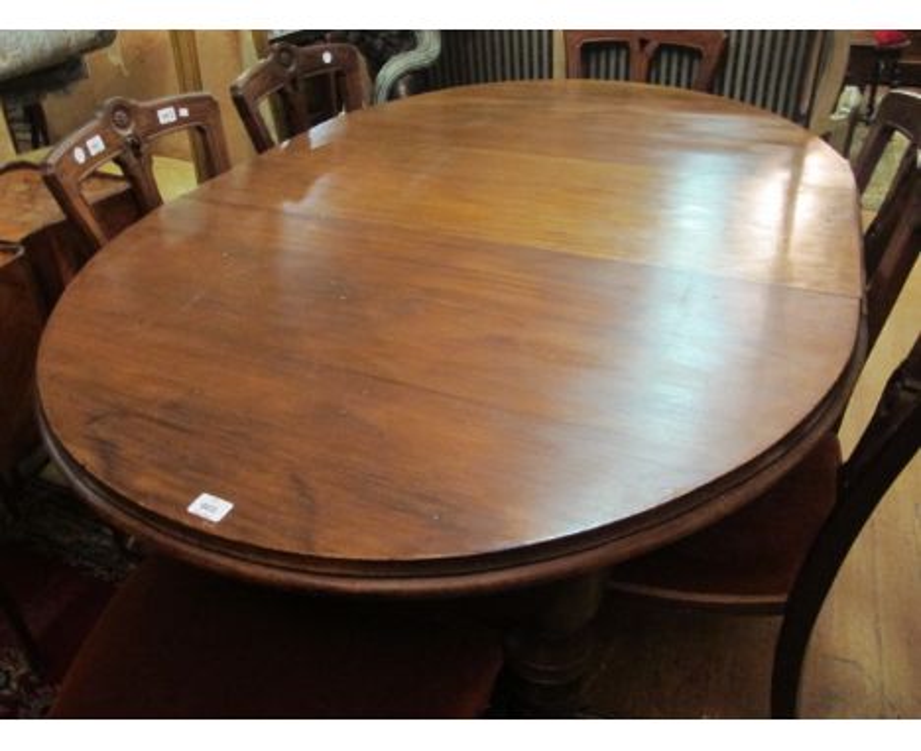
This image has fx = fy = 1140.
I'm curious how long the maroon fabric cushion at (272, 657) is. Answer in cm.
I'd guess 50cm.
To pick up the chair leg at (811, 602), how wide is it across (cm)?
Close to 5cm.
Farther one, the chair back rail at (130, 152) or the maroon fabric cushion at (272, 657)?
My answer is the chair back rail.
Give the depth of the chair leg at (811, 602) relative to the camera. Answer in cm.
I'd estimate 148cm.
